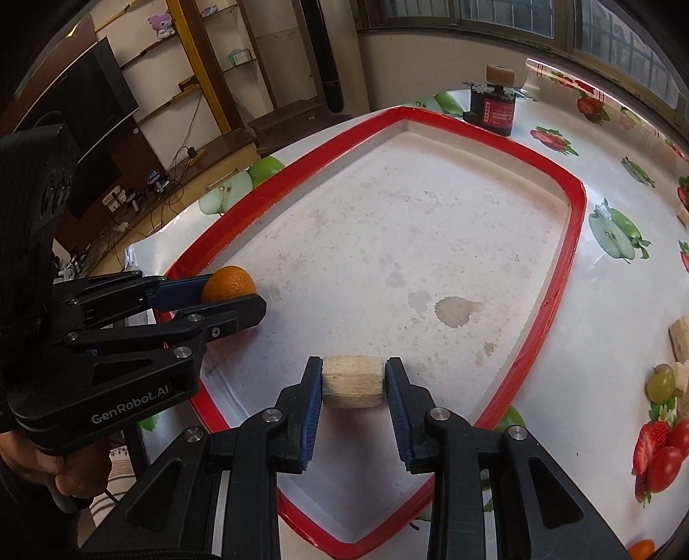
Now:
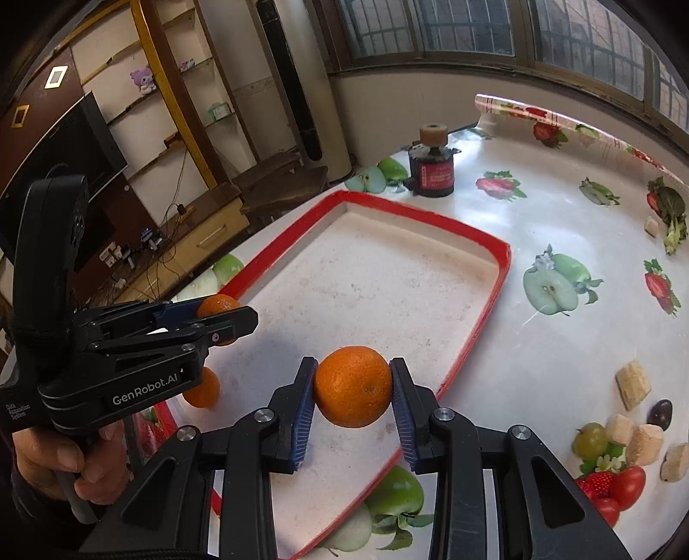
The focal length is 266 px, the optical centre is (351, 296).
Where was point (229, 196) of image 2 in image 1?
[243, 141]
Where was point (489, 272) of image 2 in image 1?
[559, 206]
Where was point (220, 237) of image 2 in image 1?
hidden
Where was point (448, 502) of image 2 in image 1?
on the gripper
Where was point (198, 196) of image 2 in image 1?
[210, 140]
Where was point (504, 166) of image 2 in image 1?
[553, 126]
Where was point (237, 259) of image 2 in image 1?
[277, 160]
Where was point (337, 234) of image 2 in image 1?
[398, 147]
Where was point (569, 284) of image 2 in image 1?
[625, 236]
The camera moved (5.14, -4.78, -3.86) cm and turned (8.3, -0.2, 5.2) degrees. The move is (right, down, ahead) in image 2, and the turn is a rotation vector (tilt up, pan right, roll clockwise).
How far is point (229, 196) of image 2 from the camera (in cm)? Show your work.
In image 1: (243, 141)
Lens distortion: too large to triangulate
Depth by eye ≈ 153.4 cm
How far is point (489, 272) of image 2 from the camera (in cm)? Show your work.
In image 1: (559, 206)
Lens distortion: too large to triangulate
Depth by eye ≈ 21.7 cm
